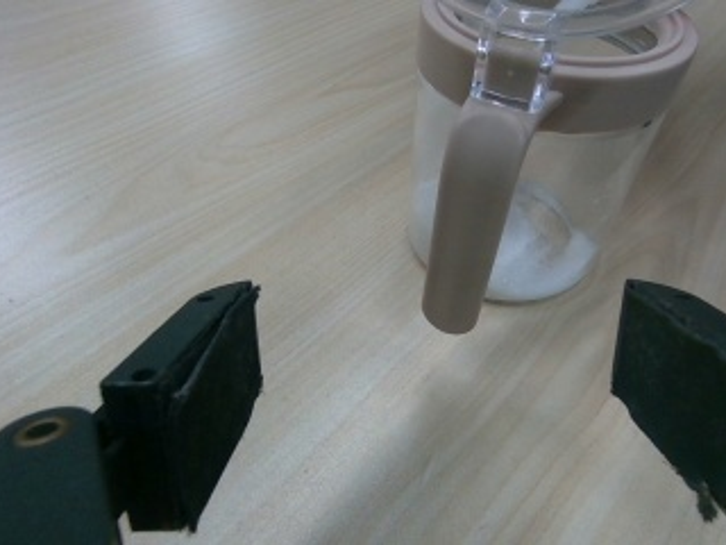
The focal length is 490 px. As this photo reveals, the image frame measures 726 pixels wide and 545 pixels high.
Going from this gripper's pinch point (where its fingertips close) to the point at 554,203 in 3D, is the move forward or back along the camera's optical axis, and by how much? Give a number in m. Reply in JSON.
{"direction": "forward", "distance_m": 0.036}

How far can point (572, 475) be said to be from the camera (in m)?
0.14

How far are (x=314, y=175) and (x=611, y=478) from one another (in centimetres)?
17.6

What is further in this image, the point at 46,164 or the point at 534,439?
the point at 46,164

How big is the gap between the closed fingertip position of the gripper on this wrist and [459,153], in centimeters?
3.6

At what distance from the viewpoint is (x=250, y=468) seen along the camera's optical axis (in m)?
0.15

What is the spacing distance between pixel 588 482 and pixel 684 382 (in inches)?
3.31

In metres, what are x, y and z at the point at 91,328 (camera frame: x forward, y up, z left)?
(0.183, -0.020, 0.096)

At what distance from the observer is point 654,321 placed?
0.257ft

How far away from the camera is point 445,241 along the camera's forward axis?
128mm

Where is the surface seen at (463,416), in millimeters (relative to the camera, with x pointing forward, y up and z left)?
(156, -46, -33)

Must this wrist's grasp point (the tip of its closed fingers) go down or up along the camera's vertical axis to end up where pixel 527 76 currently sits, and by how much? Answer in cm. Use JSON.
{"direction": "up", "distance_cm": 5.1}

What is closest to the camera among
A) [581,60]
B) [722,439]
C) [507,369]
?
[722,439]

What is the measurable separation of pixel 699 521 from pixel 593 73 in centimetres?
12.7

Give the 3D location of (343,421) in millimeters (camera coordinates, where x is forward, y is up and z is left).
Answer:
(157, -47, 6)

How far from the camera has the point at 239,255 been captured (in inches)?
8.12

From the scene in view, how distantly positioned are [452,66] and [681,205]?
0.16 m

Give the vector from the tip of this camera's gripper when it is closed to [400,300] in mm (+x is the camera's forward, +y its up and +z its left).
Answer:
(76, -3, 3)

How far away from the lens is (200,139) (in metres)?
0.26

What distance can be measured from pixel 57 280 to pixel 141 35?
22.2 cm

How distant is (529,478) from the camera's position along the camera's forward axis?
0.14 metres

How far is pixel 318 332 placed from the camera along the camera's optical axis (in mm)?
180

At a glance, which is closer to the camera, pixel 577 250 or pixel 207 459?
pixel 207 459

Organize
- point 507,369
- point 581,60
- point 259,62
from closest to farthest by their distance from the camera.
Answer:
point 581,60, point 507,369, point 259,62

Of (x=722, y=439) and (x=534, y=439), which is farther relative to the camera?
(x=534, y=439)

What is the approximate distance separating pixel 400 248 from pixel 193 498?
0.15m

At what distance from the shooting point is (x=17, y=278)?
0.20 m
